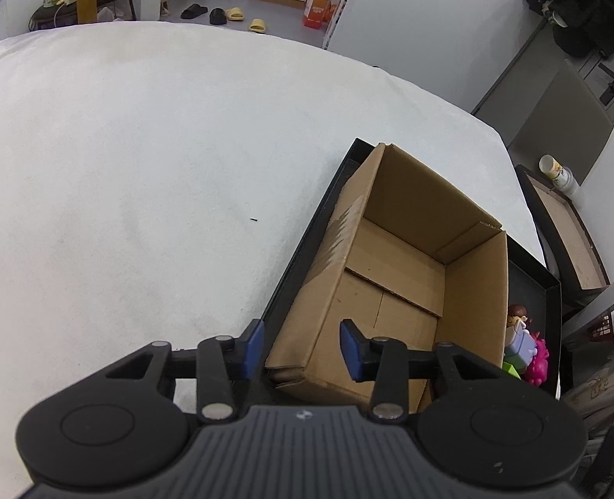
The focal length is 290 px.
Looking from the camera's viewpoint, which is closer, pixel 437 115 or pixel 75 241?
pixel 75 241

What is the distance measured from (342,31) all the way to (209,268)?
4.725 feet

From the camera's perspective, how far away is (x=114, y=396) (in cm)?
5.2

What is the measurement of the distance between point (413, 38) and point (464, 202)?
1332 millimetres

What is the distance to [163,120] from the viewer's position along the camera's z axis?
284 millimetres

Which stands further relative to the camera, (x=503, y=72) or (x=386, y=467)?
(x=503, y=72)

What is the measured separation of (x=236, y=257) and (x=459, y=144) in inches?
18.37

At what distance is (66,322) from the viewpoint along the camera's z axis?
0.523 ft

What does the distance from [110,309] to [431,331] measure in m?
0.284

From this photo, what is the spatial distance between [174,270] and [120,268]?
0.157 feet

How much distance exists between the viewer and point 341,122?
1.221ft

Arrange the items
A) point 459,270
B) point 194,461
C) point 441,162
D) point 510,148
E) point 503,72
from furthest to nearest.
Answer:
point 503,72
point 510,148
point 441,162
point 459,270
point 194,461

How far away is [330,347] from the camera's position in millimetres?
214

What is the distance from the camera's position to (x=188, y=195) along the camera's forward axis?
247mm

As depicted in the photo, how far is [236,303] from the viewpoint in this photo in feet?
0.704

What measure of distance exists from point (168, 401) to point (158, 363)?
21mm

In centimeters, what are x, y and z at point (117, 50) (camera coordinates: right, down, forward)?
(-35.0, -37.4, 34.3)

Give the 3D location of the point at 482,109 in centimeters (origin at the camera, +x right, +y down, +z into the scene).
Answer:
(98.2, -78.5, 123.3)

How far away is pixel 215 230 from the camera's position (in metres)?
0.239

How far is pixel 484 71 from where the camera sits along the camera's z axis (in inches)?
41.76

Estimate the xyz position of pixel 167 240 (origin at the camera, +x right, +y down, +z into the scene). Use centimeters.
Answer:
(-11.7, -0.8, 22.1)

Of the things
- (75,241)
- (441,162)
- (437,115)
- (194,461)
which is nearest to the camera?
(194,461)

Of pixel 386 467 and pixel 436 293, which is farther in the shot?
pixel 436 293
